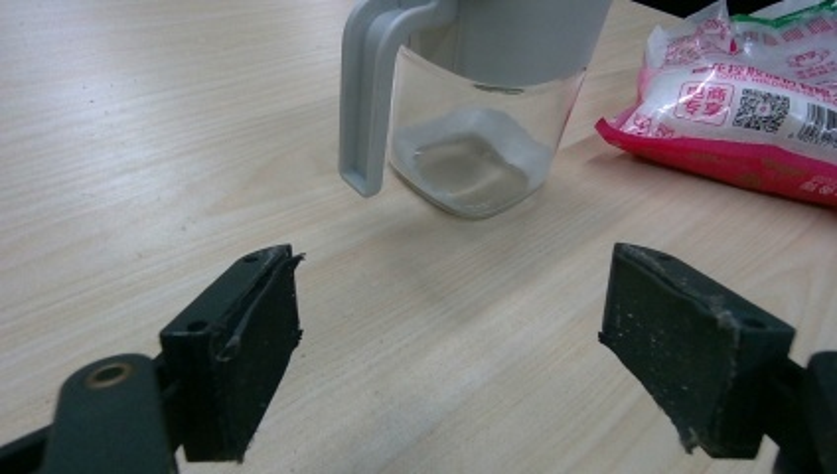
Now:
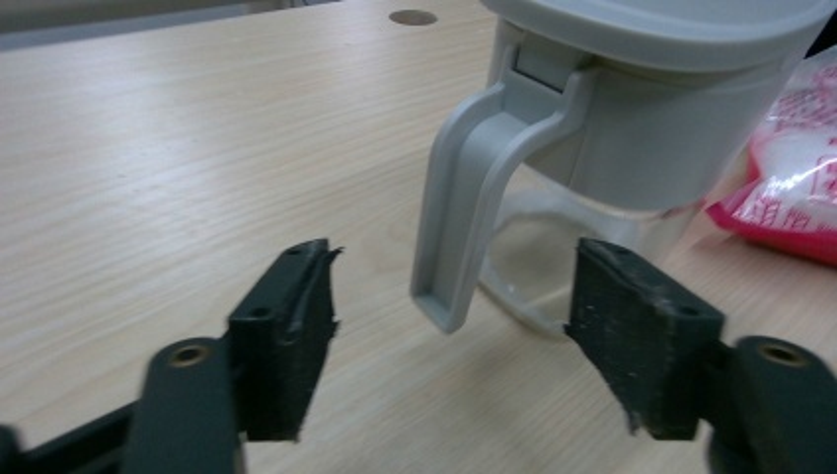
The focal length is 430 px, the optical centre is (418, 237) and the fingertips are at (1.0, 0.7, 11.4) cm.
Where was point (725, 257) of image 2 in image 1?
[613, 168]
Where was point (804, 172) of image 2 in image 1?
[671, 95]
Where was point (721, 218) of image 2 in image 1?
[607, 132]
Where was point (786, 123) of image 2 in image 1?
[669, 62]
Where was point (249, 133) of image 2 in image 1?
[210, 71]
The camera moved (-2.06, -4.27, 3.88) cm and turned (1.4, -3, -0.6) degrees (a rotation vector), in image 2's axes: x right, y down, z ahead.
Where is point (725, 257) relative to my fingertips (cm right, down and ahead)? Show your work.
Match in image 1: (613, 168)
Lens distortion: small
With the camera's turn undone = (613, 168) rotated by (-1.4, 3, 0.6) degrees = (641, 179)
Shift in x = 641 - 725 = -84 px
Pixels from centre = 641 - 418 = 223 px
Depth = (focal length * move right - pixels from centre * move ahead) / shift = (430 * (-2.06) - 223 * 3.88) / (-84) = (-885.8 - 865.24) / (-84) = -1751.04 / (-84) = 20.8 cm
Right of the camera: about 15.0 cm
Down from the camera: about 1.0 cm
From the fingertips = (right, down, depth) - fingertips = (15.0, 1.0, 20.8) - (1.0, 0.7, 11.4) = (14.0, 0.3, 9.4) cm
Is that point where the fingertips would close? no
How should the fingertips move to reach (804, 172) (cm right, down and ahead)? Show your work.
Match in image 1: (671, 95)
Lens distortion: small
With the camera's turn undone = (671, 95) rotated by (-1.4, 3, 0.6) degrees = (702, 105)
Shift in x = 702 - 804 = -102 px
Pixels from centre = 702 - 418 = 284 px
Depth = (focal length * move right - pixels from centre * move ahead) / shift = (430 * (-2.06) - 284 * 3.88) / (-102) = (-885.8 - 1101.92) / (-102) = -1987.72 / (-102) = 19.5 cm
Right of the camera: about 17.7 cm
Down from the camera: about -3.0 cm
From the fingertips = (right, down, depth) - fingertips = (17.7, -3.0, 19.5) - (1.0, 0.7, 11.4) = (16.7, -3.7, 8.1) cm
Is that point where the fingertips would close? no
